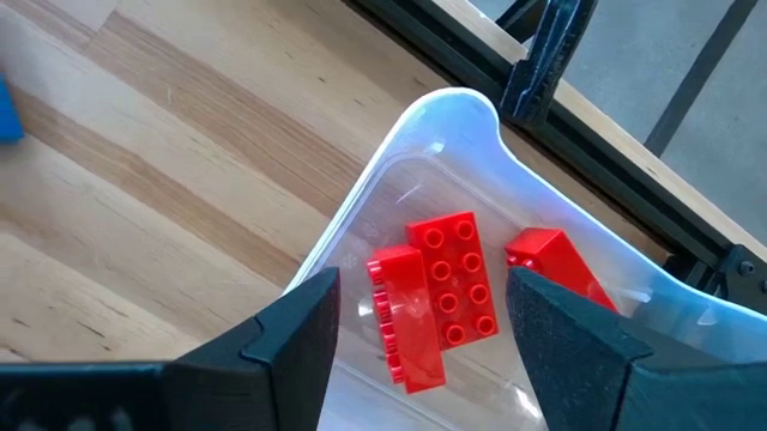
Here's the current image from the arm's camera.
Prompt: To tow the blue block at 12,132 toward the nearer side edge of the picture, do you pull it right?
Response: no

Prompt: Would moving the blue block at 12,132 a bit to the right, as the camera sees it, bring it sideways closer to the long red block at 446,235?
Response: yes

